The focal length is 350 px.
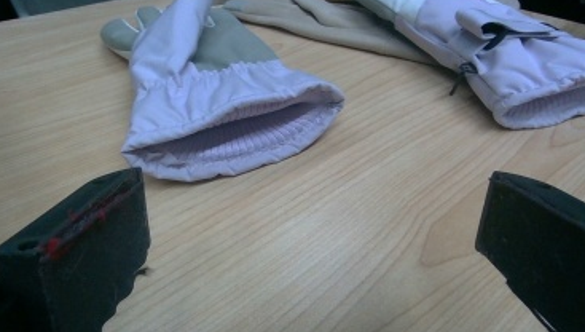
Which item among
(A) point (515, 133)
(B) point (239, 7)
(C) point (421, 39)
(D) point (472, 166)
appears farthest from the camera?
(B) point (239, 7)

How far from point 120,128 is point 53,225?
17.8 cm

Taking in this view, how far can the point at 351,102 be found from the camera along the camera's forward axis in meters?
0.245

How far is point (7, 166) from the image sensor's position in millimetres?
189

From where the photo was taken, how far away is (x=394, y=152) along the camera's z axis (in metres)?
0.203

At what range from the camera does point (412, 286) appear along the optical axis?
0.138 metres

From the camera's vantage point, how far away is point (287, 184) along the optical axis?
18.2 centimetres

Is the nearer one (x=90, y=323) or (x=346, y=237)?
(x=90, y=323)

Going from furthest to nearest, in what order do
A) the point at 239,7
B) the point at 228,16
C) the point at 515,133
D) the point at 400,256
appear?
the point at 239,7 > the point at 228,16 > the point at 515,133 > the point at 400,256

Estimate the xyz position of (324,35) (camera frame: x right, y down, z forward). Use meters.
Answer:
(0.029, -0.121, 0.324)

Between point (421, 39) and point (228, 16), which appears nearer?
point (421, 39)

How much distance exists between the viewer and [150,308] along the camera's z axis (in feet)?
0.423

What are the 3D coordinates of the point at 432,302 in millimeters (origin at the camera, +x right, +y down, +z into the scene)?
(54, 52, 133)

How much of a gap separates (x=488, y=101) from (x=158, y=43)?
213 mm

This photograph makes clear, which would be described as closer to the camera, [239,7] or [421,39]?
[421,39]

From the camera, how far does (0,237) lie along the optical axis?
152 mm

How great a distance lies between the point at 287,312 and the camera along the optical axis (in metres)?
0.129

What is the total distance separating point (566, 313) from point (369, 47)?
277 mm

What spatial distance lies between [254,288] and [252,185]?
0.192ft

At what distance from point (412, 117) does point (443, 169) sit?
0.052 metres

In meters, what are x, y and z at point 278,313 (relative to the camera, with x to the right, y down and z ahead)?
(-0.005, 0.055, 0.129)

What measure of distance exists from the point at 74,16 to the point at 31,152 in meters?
0.267

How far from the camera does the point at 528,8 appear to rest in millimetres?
421
